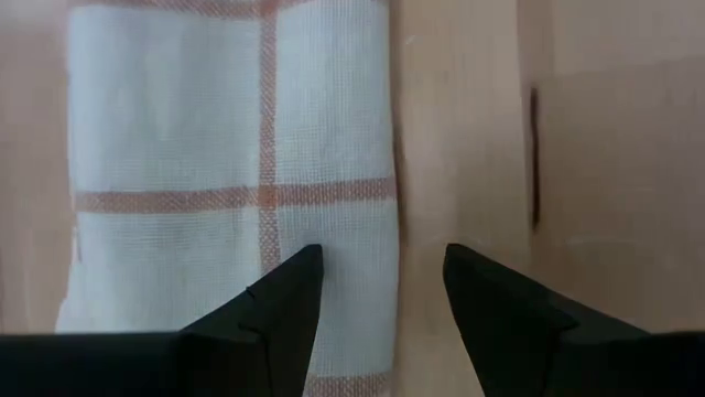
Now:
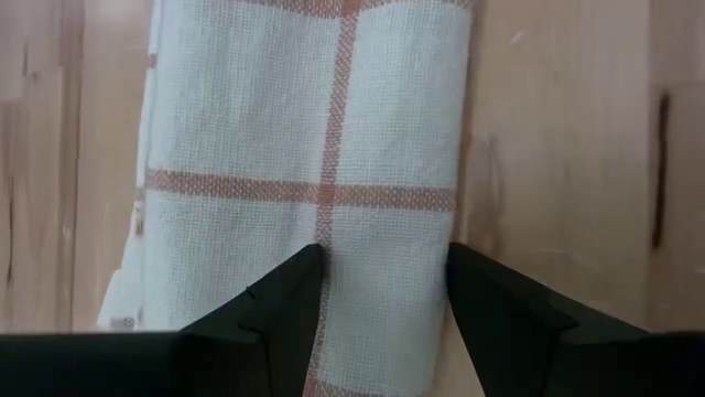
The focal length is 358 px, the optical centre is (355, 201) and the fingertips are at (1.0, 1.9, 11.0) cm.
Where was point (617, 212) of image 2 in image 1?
[503, 197]
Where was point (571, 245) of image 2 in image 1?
[470, 229]
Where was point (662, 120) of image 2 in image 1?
[533, 112]
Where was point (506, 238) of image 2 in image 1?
[415, 227]
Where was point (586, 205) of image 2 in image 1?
[478, 193]
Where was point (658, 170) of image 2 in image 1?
[532, 157]
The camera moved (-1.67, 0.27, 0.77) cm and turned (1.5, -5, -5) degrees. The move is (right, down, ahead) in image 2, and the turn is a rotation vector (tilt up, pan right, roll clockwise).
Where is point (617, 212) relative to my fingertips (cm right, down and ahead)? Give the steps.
Same point in image 1: (503, 197)
Lens distortion: small
Corrected for the turn = (503, 197) rotated by (-1.5, 5, 5) degrees = (540, 221)
Parallax in x = 540 - 617 = -77 px
Pixels from centre = 540 - 355 = 185 px
Depth = (focal length · move right - pixels from centre · move ahead) / parallax = (358 · (-1.67) - 185 · 0.77) / (-77) = (-597.86 - 142.45) / (-77) = -740.31 / (-77) = 9.6 cm
Right of the camera = (x - centre x) · depth / focal length = (617 - 355) · 9.6 / 358 = 7.0 cm
Down from the camera = (y - centre y) · depth / focal length = (212 - 201) · 9.6 / 358 = 0.3 cm
From the fingertips = (right, down, depth) - fingertips = (7.0, 0.3, 9.6) - (1.0, 1.9, 11.0) = (6.0, -1.6, -1.4) cm
Would closing now pinch that exact spot? no
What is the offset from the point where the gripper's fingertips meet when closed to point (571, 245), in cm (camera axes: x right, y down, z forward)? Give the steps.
Same point in image 1: (470, 229)
Lens distortion: small
Corrected for the turn = (470, 229) rotated by (-1.5, 5, 5) degrees = (502, 251)
Parallax in x = 502 - 571 = -69 px
Pixels from centre = 502 - 355 = 147 px
Depth = (focal length · move right - pixels from centre · move ahead) / parallax = (358 · (-1.67) - 147 · 0.77) / (-69) = (-597.86 - 113.19) / (-69) = -711.05 / (-69) = 10.3 cm
Right of the camera = (x - centre x) · depth / focal length = (571 - 355) · 10.3 / 358 = 6.2 cm
Down from the camera = (y - centre y) · depth / focal length = (245 - 201) · 10.3 / 358 = 1.3 cm
From the fingertips = (right, down, depth) - fingertips = (6.2, 1.3, 10.3) - (1.0, 1.9, 11.0) = (5.2, -0.6, -0.7) cm
Would closing now pinch that exact spot? no
